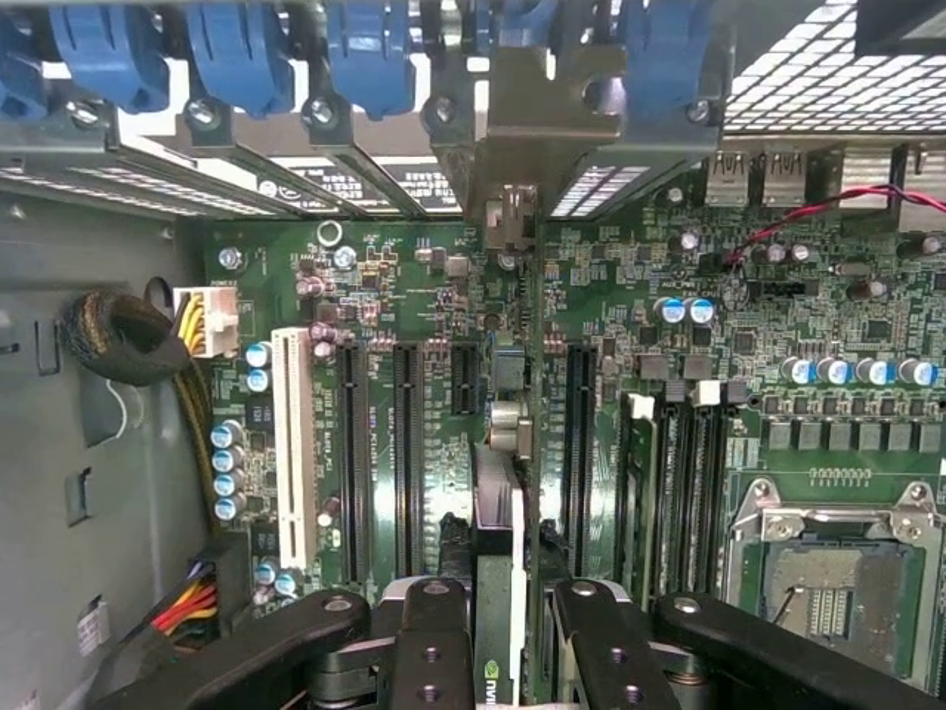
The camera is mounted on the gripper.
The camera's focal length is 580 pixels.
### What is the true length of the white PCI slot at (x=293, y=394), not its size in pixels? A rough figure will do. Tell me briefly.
Maybe 86 mm.

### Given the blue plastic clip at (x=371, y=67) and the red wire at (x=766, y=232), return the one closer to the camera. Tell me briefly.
The nearer one is the blue plastic clip.

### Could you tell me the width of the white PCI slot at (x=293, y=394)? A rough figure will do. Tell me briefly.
Looks like 12 mm.

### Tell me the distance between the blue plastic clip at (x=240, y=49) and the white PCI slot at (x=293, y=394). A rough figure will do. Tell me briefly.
Around 137 mm, point to point.

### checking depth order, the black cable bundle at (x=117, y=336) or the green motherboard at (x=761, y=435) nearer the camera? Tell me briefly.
That's the black cable bundle.

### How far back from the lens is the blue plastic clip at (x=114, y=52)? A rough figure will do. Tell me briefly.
Close to 83 mm.

